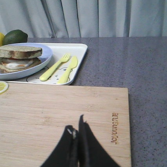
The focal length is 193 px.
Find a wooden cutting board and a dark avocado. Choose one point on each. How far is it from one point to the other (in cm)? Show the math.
Wooden cutting board: at (40, 114), depth ≈ 36.0 cm
Dark avocado: at (15, 37), depth ≈ 64.1 cm
Offset in the image plane ≈ 25.1 cm
Depth offset = 64.1 − 36.0 = 28.1 cm
Total distance = √(offset in the image plane² + depth offset²) = √(25.1² + 28.1²) = 37.7 cm
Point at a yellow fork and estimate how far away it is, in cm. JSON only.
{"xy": [54, 67], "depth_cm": 53.0}
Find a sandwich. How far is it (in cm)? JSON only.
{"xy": [12, 62], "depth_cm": 50.1}
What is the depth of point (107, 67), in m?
0.534
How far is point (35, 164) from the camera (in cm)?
27.1
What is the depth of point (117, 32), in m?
0.731
